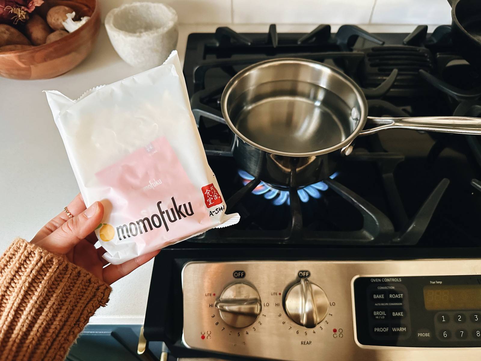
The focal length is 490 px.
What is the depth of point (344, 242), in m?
0.498
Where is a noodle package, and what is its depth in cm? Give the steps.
Location: (141, 161)
Edges: (109, 84), (174, 242)
Size in pixels = √((174 - 109)² + (242 - 84)²) = 171 px
Physical size ≈ 16.5 cm
Distance from the camera = focal length × physical size / size in pixels = 490 × 16.5 / 171 = 47.3 cm
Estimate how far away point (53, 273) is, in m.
0.463
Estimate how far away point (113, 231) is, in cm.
46.8
